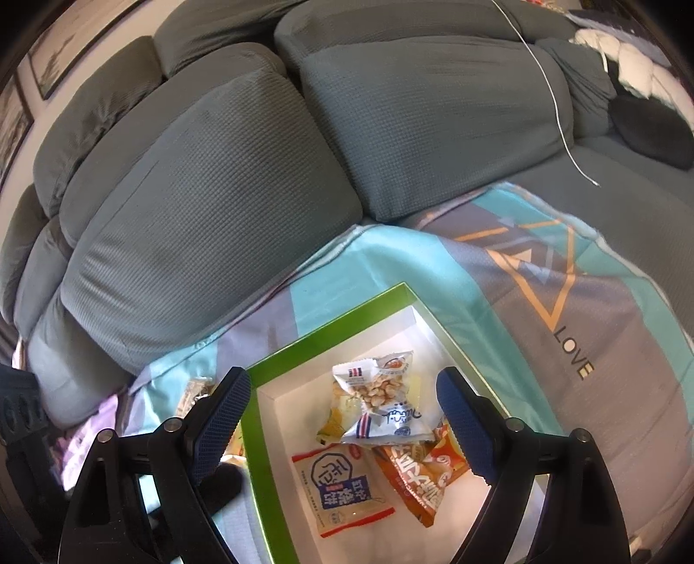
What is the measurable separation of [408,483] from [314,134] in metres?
0.461

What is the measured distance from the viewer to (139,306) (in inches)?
15.25

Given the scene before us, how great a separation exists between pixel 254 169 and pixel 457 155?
336 millimetres

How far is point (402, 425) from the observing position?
18.9 cm

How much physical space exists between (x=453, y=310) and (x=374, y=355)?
110mm

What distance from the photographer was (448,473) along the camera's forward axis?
0.148 m

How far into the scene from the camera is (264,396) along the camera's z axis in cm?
28.1

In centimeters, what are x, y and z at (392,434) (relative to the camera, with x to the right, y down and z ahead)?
(3.8, 11.0, 19.1)

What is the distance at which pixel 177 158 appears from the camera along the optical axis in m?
0.310

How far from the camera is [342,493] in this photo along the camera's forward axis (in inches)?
7.44

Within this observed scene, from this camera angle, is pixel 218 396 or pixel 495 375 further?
pixel 495 375

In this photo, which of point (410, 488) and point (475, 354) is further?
point (475, 354)

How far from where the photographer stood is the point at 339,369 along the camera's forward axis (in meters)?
0.233

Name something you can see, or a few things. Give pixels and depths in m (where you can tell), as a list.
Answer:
- blanket (542, 303): 0.239 m
- green-rimmed white box (325, 329): 0.254 m
- white cable (554, 100)
- orange packet (417, 472): 0.155 m
- blue-labelled cracker packet (343, 486): 0.194 m
- white peanut packet (373, 391): 0.199 m

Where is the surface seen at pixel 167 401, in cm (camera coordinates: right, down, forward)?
(-33.2, 19.6, 39.1)

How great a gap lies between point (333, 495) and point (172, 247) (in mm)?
406

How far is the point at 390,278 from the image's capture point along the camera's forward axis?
361mm

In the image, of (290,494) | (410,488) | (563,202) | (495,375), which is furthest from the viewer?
(563,202)
